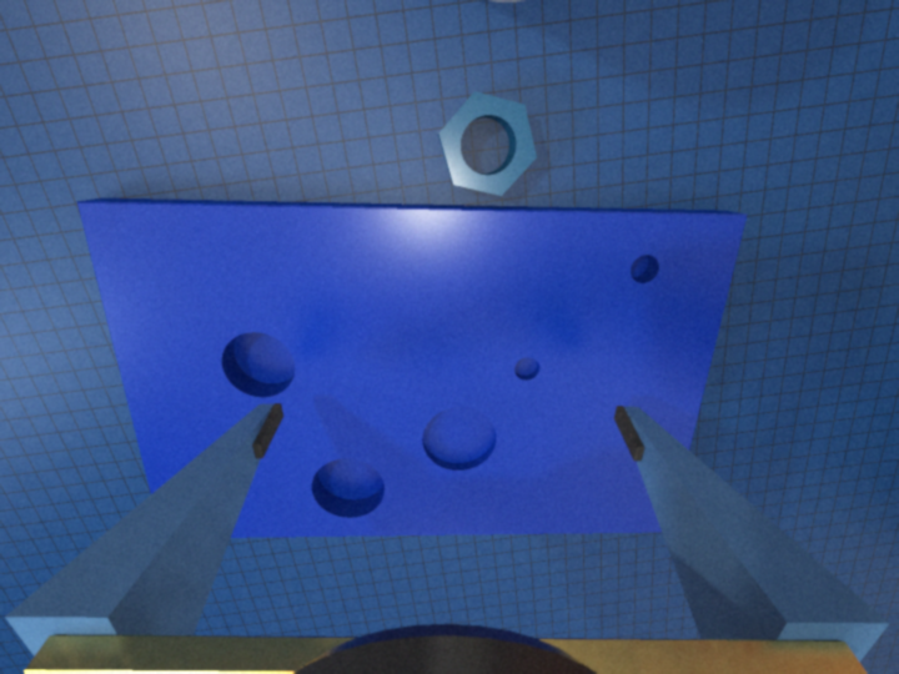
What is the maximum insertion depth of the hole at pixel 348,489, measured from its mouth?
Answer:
roughly 1.0 cm
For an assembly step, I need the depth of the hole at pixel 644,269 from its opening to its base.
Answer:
roughly 0.8 cm
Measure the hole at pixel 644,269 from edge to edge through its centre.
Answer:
roughly 1.0 cm
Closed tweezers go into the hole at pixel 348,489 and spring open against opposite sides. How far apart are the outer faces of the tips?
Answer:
roughly 2.8 cm
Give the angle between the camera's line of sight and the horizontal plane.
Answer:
roughly 69 deg
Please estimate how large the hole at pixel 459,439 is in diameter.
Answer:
roughly 2.8 cm
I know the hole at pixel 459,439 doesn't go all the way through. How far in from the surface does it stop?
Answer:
roughly 0.5 cm
